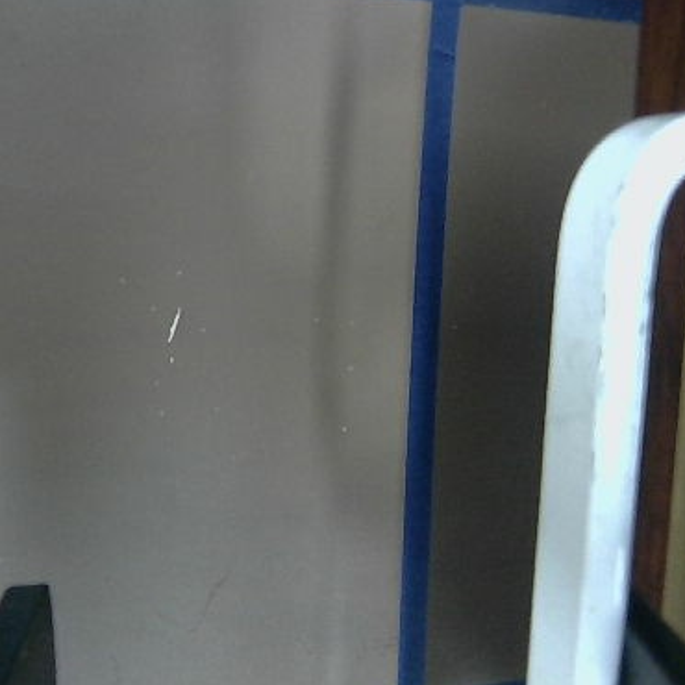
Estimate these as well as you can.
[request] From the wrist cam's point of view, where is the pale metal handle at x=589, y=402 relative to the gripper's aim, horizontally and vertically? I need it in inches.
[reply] 1.6 inches to the right, 1.7 inches up
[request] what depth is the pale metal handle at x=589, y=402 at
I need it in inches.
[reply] ~5.1 inches
